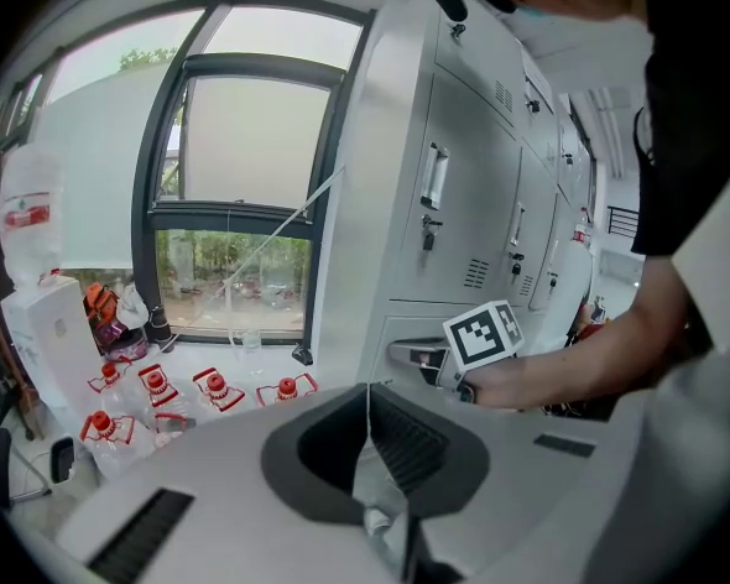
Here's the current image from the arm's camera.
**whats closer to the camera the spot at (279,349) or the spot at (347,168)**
The spot at (347,168)

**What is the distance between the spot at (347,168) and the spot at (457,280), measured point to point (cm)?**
48.8 cm

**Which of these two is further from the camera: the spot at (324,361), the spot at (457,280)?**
The spot at (324,361)

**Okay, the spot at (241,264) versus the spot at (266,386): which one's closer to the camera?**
The spot at (266,386)

